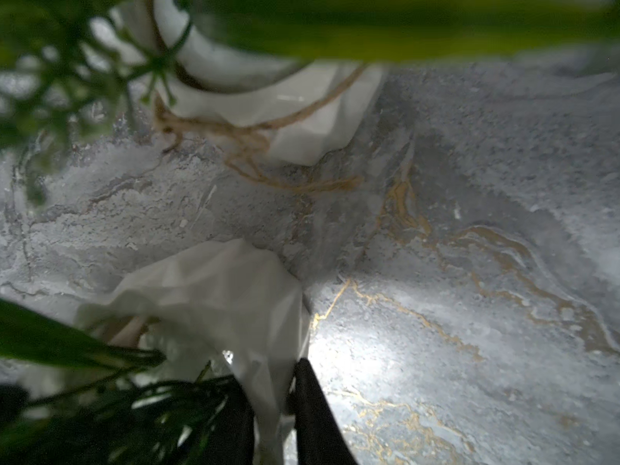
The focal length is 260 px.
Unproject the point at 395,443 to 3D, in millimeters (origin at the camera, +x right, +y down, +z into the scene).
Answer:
(46, 108, 152)

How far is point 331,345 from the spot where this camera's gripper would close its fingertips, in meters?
0.059

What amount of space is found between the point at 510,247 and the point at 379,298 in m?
0.064

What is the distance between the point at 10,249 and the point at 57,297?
50 mm

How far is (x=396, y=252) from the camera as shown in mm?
141

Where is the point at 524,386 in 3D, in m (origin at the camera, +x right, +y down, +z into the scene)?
(0.104, 0.070, 0.143)

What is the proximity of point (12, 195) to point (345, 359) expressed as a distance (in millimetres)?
245

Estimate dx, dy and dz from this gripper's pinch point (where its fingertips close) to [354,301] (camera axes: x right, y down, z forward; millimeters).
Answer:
(35, -14, 50)

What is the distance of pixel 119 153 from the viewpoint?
0.486 feet

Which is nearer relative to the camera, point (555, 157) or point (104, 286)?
point (555, 157)

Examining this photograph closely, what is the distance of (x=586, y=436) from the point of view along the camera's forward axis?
143 mm

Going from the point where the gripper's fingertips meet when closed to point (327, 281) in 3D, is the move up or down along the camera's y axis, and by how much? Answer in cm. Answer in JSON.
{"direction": "up", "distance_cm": 2.4}

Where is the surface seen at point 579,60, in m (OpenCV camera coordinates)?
(0.115, -0.069, 0.127)

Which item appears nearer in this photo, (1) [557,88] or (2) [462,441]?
(1) [557,88]

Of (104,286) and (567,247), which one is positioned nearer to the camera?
(567,247)

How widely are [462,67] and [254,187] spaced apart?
0.372 feet

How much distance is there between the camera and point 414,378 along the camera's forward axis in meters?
0.147

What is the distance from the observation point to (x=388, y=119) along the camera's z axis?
134 millimetres

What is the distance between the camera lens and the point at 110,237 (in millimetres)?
154

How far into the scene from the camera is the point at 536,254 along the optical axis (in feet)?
0.446

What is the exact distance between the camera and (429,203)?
13.7 centimetres

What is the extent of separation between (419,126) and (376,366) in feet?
0.387

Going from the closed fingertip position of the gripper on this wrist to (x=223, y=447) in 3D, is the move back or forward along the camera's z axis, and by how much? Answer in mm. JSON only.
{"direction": "back", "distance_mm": 37}

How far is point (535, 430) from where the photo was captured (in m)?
0.145

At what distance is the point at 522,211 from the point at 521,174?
1.6 cm
